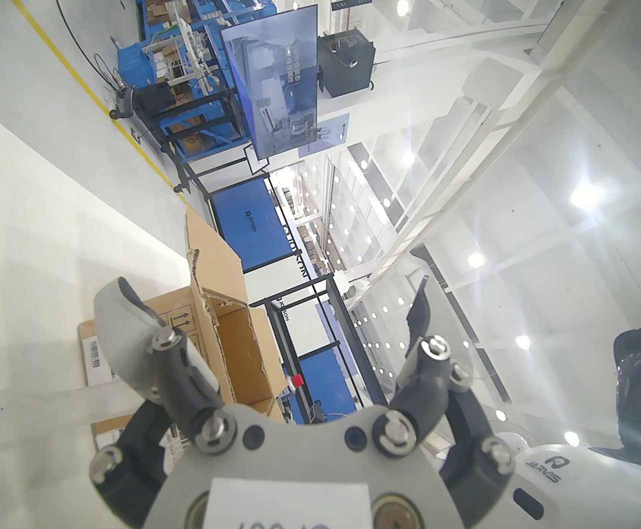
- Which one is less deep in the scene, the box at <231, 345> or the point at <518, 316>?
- the box at <231, 345>
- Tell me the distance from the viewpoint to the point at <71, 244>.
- 32.5 centimeters
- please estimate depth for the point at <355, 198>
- 574.0 centimeters
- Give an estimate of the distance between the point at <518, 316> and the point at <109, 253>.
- 582.3 centimeters
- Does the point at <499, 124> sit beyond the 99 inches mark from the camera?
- yes
